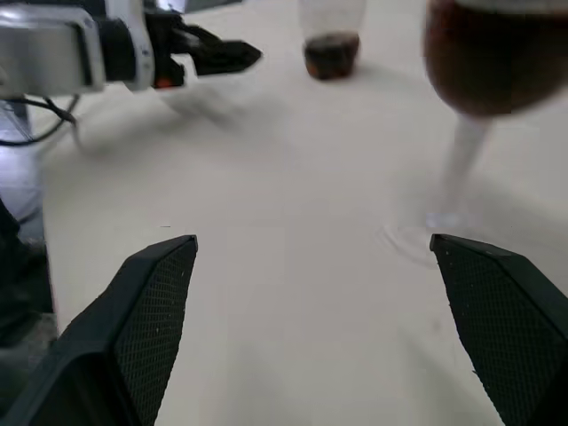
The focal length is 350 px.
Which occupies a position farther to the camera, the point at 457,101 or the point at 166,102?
the point at 166,102

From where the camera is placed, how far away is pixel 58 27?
25.8 centimetres

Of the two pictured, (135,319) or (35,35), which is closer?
(135,319)

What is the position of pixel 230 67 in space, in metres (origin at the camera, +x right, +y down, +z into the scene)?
(-0.051, -0.148, 0.350)

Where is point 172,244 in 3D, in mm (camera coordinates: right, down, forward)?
(-27, 7, 86)

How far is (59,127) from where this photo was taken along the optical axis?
1.198 ft

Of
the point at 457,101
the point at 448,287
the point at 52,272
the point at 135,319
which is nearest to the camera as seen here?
the point at 135,319

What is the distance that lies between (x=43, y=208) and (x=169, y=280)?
260 mm

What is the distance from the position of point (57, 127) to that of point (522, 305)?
0.425m

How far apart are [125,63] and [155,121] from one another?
0.069 meters

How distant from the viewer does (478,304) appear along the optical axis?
80mm

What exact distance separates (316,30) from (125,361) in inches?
14.84

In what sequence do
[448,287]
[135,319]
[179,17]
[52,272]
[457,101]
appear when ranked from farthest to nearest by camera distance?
[179,17] → [52,272] → [457,101] → [448,287] → [135,319]

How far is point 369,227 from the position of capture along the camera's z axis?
0.235m

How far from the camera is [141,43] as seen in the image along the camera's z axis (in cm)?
29.7

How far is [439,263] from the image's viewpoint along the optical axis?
0.103 metres

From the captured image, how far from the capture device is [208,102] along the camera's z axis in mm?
378

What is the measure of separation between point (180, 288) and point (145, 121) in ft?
1.031

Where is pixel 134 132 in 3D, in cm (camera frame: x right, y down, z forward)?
(-14.5, -8.1, 34.4)

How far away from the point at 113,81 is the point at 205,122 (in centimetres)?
8.9

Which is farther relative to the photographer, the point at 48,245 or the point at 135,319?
the point at 48,245

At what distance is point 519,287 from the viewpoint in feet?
0.221

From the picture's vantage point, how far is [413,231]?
0.229 metres
